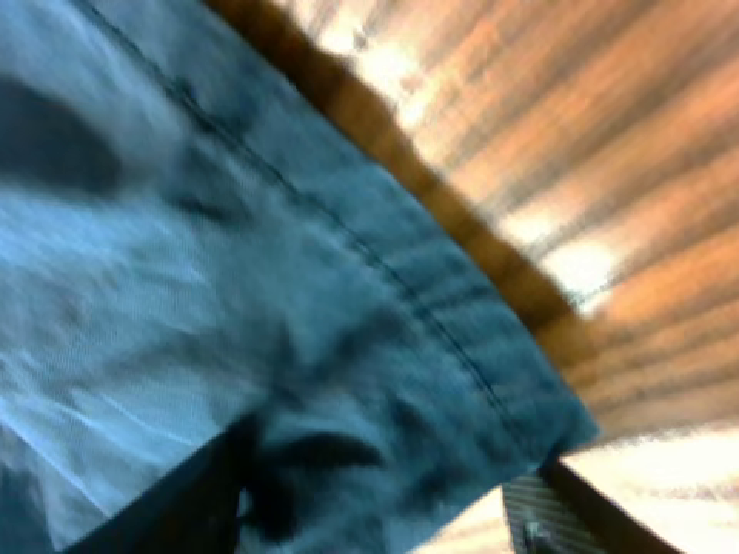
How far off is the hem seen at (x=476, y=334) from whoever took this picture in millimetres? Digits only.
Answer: 73
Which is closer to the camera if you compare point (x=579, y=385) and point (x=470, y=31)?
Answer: point (x=470, y=31)
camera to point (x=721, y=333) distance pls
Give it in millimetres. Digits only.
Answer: 63
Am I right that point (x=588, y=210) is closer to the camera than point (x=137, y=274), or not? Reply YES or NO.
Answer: YES.
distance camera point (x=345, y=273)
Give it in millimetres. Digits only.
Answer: 75
